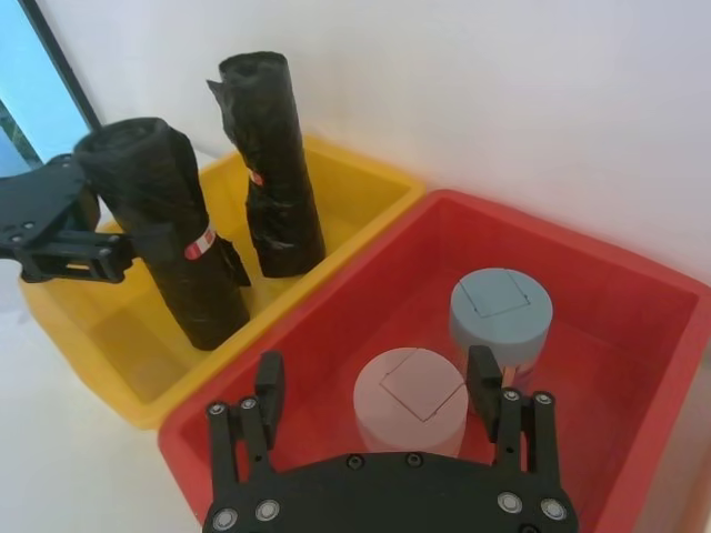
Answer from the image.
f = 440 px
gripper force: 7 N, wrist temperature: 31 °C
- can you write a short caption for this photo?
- a robot gripper reaches over two bins, one holding black rolls and the other holding two lidded containers.
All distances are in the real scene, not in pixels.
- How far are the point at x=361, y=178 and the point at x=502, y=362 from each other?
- 20.2 centimetres
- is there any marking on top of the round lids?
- yes, each lid has thin dark lines forming a square-like outline.
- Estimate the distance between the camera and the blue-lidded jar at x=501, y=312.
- 21.3 centimetres
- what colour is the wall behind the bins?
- the wall is white.
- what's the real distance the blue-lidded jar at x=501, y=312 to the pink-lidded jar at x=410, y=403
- 6.6 centimetres
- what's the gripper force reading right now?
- 7 N
